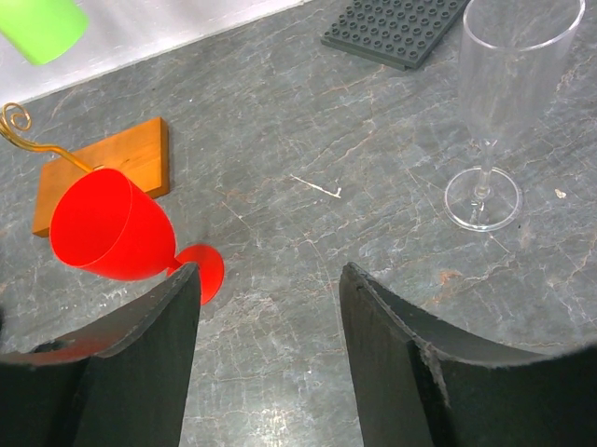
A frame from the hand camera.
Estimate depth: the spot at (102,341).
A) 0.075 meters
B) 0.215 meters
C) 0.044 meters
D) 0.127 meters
A
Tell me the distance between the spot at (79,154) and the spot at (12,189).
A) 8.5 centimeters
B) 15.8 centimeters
B
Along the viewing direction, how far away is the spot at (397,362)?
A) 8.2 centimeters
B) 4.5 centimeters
A
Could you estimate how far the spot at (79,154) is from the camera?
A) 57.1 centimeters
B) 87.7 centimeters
A
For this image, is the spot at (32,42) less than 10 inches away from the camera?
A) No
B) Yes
A
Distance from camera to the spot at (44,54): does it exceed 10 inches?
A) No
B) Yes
B
